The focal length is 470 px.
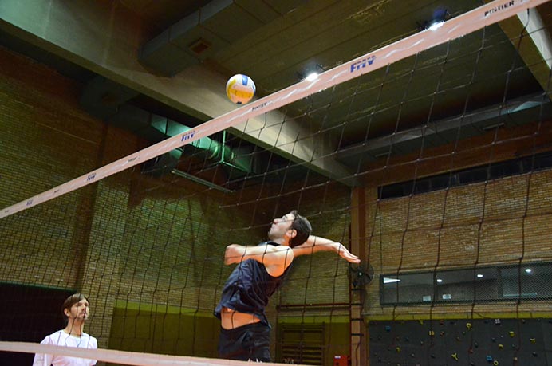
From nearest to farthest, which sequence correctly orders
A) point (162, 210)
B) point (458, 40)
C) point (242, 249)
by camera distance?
point (242, 249)
point (458, 40)
point (162, 210)

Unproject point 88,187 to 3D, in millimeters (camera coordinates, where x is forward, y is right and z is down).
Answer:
(10461, -4143, 106)

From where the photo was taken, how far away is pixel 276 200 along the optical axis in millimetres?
14156

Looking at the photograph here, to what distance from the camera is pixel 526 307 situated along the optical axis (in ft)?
29.9

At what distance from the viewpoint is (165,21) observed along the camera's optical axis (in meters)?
8.15

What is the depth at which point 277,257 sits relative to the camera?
295 cm

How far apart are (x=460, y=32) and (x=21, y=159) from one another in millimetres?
8961

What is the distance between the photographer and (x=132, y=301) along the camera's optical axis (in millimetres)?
11086

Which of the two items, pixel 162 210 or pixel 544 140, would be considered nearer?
pixel 544 140

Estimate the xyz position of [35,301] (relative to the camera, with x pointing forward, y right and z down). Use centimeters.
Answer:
(923, -468, 230)

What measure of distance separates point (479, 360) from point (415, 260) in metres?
2.47

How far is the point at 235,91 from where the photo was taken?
6.09 meters

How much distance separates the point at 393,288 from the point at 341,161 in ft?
10.8

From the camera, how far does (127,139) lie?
11.2 metres

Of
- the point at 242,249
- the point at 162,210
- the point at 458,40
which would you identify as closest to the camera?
the point at 242,249

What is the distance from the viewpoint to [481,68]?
884 centimetres

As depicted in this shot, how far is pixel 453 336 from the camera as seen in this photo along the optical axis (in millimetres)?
9797

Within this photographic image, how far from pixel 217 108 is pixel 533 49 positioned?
5430 millimetres

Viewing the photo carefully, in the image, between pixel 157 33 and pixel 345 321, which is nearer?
pixel 157 33

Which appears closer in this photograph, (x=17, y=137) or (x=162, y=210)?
(x=17, y=137)

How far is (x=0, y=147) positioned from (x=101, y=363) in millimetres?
4859

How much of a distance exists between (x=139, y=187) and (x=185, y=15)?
502cm

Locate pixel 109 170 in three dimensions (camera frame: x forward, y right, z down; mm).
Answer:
(4918, -1724, -132)
